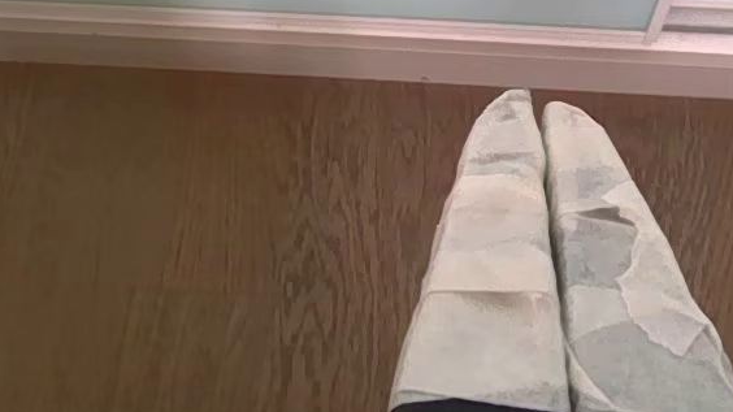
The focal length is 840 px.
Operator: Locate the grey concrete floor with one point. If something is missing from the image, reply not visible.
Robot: not visible
